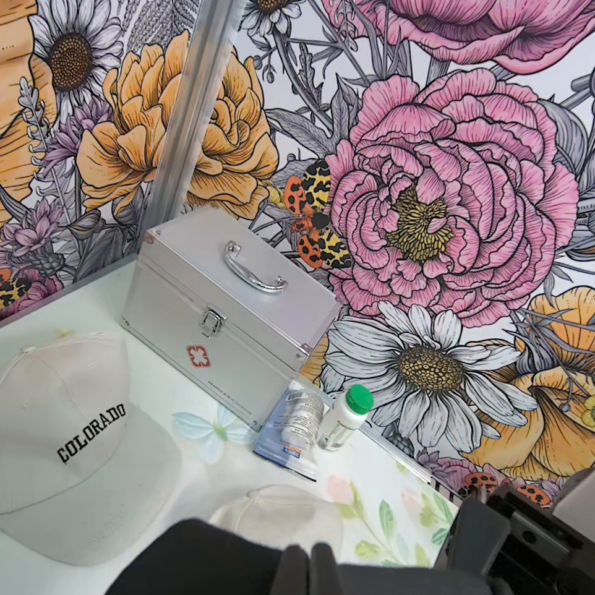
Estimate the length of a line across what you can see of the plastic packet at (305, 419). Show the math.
Actual span ≈ 12.4 cm
Edges: (283, 465), (318, 393)
Span in pixels = sqrt((318 - 283)^2 + (465 - 393)^2) = 80 px
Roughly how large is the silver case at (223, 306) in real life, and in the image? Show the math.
Actual span ≈ 24.9 cm
Edges: (142, 244), (301, 366)
Span in pixels = sqrt((301 - 142)^2 + (366 - 244)^2) = 200 px
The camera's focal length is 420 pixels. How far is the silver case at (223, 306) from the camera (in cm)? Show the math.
Depth = focal length * actual span / span in pixels = 420 * 24.9 / 200 = 52.3 cm
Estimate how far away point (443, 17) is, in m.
0.482
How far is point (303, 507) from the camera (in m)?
0.480
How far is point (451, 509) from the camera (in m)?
0.688
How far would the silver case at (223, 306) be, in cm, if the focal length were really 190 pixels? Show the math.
Depth = focal length * actual span / span in pixels = 190 * 24.9 / 200 = 23.7 cm
